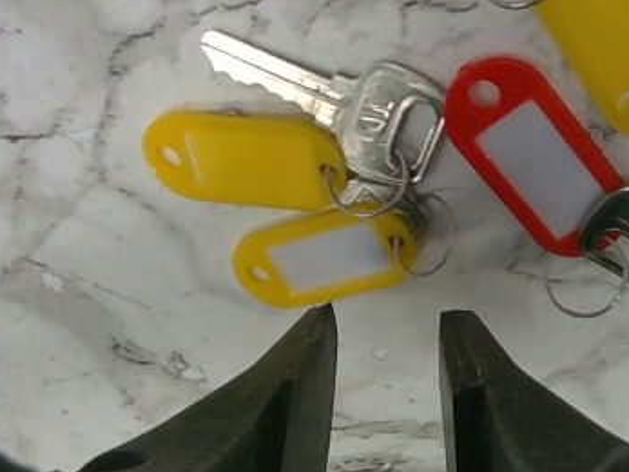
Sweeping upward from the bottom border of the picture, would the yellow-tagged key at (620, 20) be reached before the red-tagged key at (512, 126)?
no
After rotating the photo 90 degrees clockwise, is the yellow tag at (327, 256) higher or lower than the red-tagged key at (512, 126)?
higher
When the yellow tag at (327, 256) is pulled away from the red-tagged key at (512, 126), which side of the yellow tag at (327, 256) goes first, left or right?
left
